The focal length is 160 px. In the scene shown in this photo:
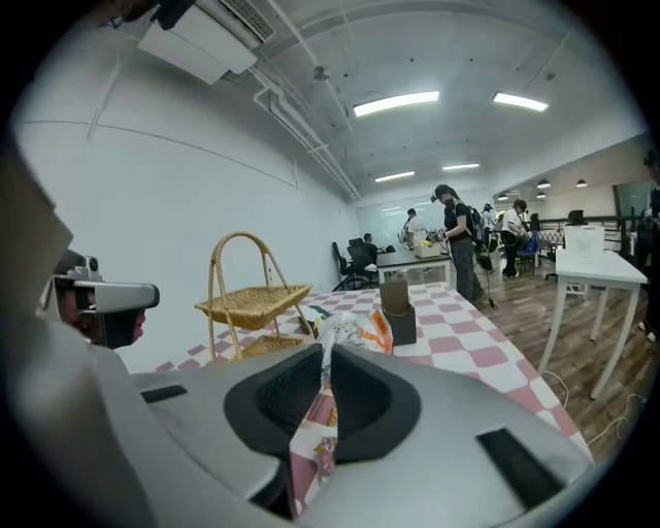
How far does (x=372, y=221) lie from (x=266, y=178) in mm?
4154

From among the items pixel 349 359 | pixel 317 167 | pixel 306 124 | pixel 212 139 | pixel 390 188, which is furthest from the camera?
pixel 390 188

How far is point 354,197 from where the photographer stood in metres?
5.072

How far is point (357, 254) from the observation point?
325.2 cm

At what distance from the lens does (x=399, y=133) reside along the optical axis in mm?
2955

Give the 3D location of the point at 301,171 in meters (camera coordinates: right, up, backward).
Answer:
(-0.500, 1.672, -2.587)

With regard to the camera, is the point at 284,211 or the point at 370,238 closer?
the point at 284,211

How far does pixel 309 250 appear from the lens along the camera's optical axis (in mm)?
2573

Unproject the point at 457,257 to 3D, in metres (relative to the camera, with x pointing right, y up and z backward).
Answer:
(1.469, 0.065, -1.484)

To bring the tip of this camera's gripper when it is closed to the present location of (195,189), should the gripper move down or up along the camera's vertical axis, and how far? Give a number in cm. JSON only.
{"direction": "up", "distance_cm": 63.9}

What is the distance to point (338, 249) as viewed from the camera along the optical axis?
12.181 feet

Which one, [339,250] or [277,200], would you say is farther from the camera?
[339,250]

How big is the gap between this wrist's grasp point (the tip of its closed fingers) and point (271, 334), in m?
0.529

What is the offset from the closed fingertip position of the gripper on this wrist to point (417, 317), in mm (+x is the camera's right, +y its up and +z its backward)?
(311, -134, -372)

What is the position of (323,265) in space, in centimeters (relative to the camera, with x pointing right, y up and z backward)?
(-11.1, -5.0, -300.0)

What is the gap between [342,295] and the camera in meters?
0.881

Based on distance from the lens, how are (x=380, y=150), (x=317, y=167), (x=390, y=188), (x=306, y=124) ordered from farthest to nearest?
(x=390, y=188) → (x=380, y=150) → (x=317, y=167) → (x=306, y=124)

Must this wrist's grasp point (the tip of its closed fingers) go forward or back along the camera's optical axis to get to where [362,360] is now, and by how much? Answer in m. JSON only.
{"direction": "back", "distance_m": 0.029}

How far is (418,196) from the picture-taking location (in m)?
4.298

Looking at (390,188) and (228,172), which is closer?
(228,172)

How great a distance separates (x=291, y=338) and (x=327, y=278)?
2.696 metres

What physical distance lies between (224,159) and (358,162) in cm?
432.8

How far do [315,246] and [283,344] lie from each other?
2.421 m

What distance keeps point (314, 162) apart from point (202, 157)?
264.7 centimetres

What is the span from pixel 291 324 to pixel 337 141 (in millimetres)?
4211

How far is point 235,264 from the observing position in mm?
1281

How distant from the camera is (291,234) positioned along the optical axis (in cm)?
213.5
